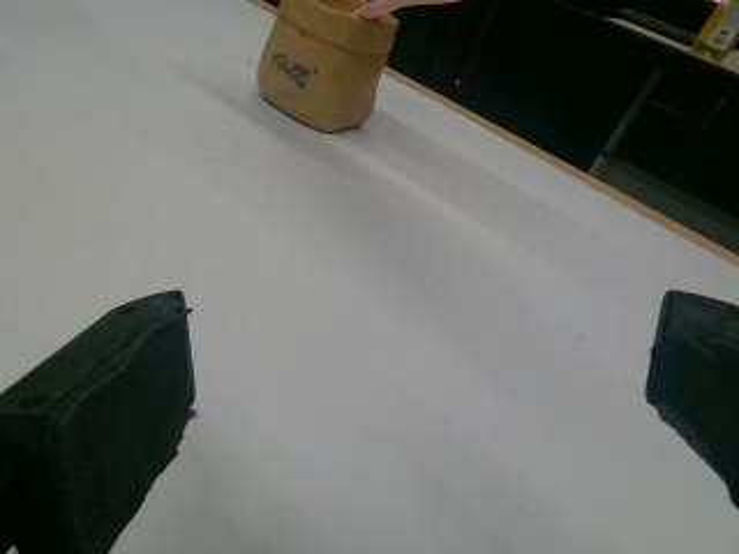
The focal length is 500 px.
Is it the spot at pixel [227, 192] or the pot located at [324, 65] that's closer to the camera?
the spot at pixel [227, 192]
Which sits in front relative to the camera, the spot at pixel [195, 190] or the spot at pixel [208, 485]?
the spot at pixel [208, 485]
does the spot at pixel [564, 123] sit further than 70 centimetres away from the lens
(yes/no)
yes
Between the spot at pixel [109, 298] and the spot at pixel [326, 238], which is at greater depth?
the spot at pixel [326, 238]
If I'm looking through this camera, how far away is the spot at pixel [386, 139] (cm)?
37.3 centimetres
